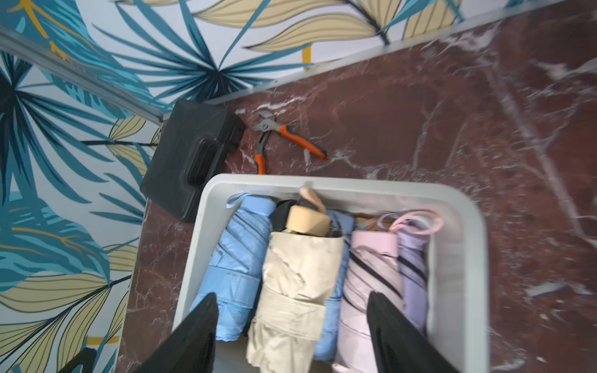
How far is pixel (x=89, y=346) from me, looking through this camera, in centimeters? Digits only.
51.0
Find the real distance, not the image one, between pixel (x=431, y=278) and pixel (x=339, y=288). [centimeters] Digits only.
10.5
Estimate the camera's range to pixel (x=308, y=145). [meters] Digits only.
0.372
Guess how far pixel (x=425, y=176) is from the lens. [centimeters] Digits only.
30.3
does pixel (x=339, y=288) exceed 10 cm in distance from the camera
yes
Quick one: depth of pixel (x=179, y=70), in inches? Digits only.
19.3
